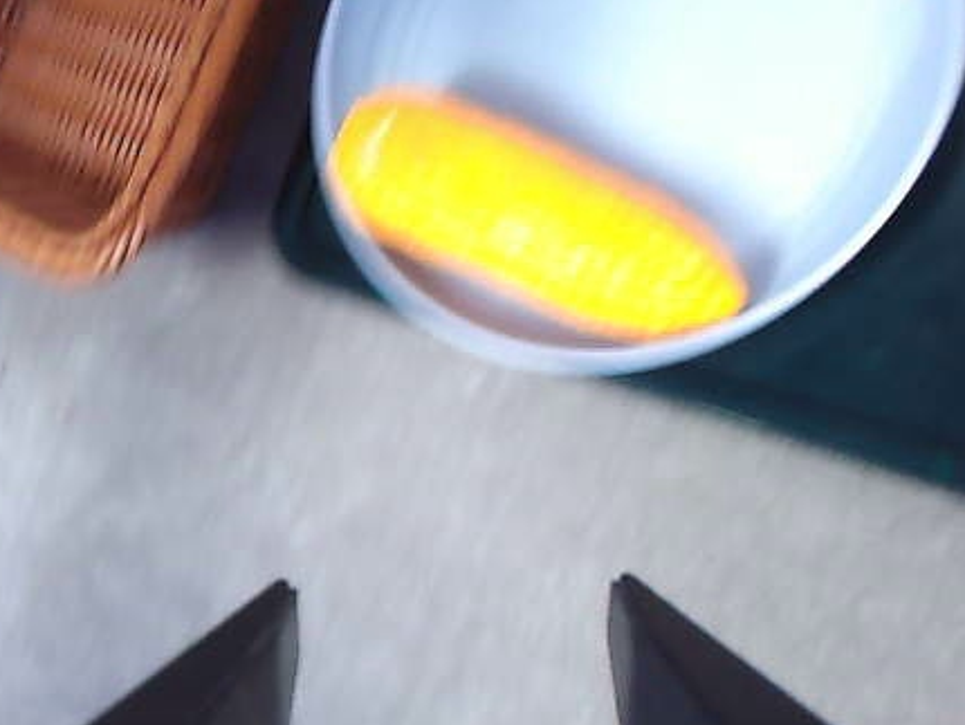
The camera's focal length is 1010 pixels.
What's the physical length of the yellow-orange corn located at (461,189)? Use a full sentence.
Measured along its longest side, the yellow-orange corn located at (461,189) is about 0.133 meters.
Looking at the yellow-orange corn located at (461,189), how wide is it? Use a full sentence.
The real-world width of the yellow-orange corn located at (461,189) is close to 0.046 meters.
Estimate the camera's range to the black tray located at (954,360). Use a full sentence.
The camera sees the black tray located at (954,360) at a depth of 0.274 meters.
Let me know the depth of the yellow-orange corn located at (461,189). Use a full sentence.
The yellow-orange corn located at (461,189) appears at a camera distance of 0.298 meters.
